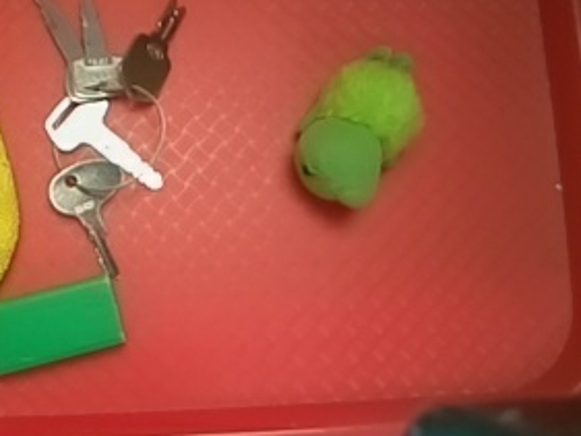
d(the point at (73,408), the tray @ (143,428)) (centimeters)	3.5
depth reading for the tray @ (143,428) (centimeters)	29.0
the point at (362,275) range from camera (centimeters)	33.2
